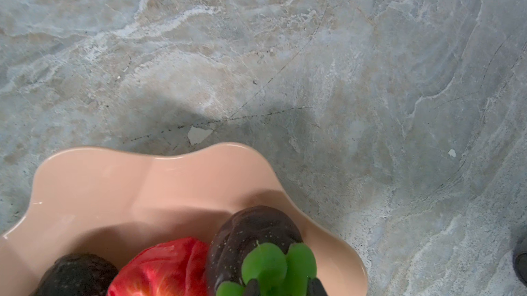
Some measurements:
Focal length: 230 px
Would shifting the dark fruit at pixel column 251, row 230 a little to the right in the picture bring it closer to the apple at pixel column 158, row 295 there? No
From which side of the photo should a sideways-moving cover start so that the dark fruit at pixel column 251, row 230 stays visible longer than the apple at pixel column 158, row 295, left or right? Left
